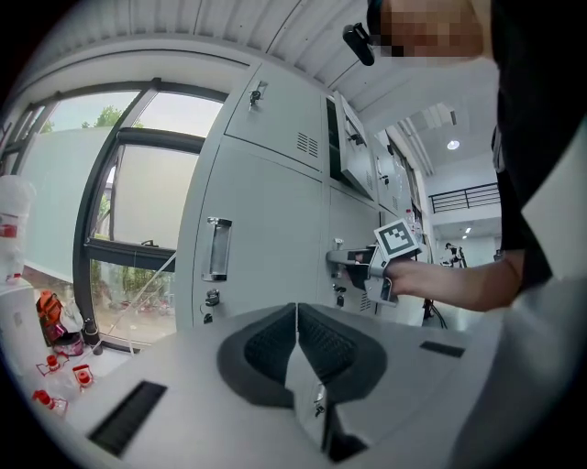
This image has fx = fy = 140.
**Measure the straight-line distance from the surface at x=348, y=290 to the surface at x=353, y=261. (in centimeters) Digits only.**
15.0

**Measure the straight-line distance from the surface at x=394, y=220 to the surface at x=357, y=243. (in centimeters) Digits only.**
38.0

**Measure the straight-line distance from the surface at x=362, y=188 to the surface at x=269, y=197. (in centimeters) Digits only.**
32.7

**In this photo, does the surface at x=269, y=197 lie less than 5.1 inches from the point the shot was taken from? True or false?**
false

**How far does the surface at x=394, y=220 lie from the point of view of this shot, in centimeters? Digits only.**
61.2

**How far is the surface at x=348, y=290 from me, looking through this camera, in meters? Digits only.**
0.377

